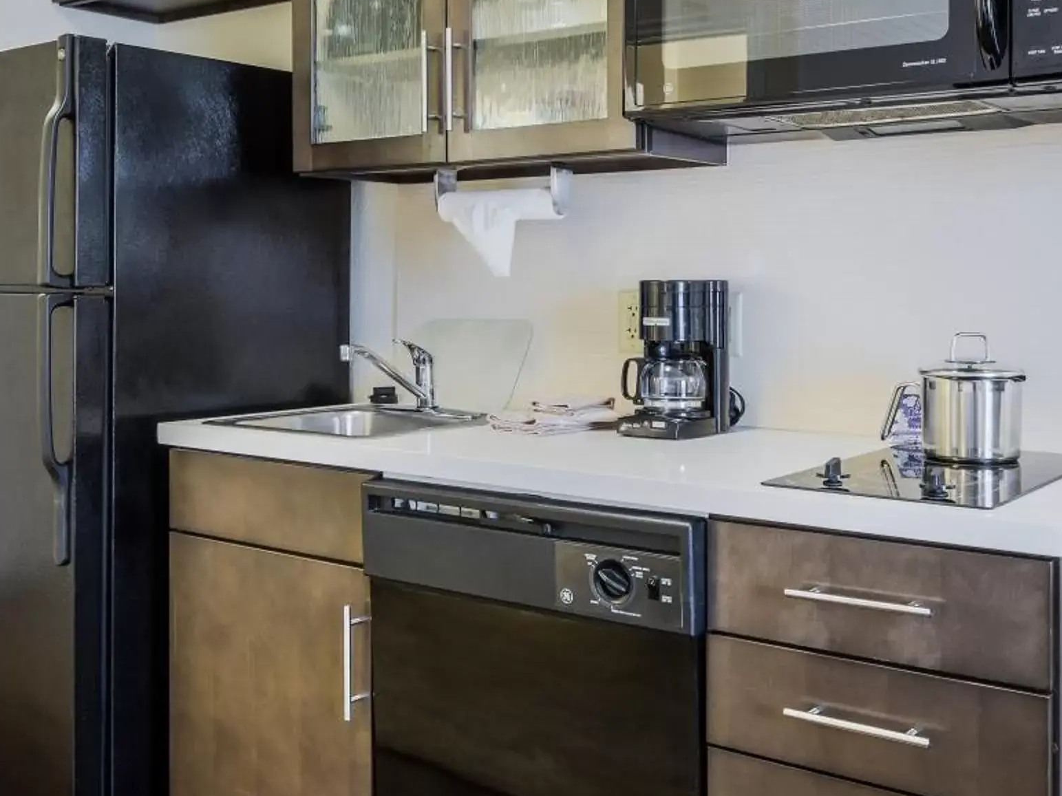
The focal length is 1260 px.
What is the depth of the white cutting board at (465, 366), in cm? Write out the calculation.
Edges: (412, 339), (531, 339)
True span ≈ 27.0 cm
Apparent span = 531 − 412 = 119 px
Distance = focal length × true span / apparent span = 1260 × 27.0 / 119 = 285.9 cm
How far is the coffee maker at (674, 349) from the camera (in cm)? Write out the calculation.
Edges: (681, 279), (681, 438)
True span ≈ 29.8 cm
Apparent span = 438 − 279 = 159 px
Distance = focal length × true span / apparent span = 1260 × 29.8 / 159 = 236.2 cm
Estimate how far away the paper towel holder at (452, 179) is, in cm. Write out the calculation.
Edges: (433, 177), (570, 191)
True span ≈ 27.9 cm
Apparent span = √((570 − 433)² + (191 − 177)²) = 138 px
Distance = focal length × true span / apparent span = 1260 × 27.9 / 138 = 254.7 cm
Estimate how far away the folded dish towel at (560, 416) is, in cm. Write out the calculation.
Edges: (488, 420), (617, 415)
True span ≈ 25.2 cm
Apparent span = √((617 − 488)² + (420 − 415)²) = 129 px
Distance = focal length × true span / apparent span = 1260 × 25.2 / 129 = 246.1 cm
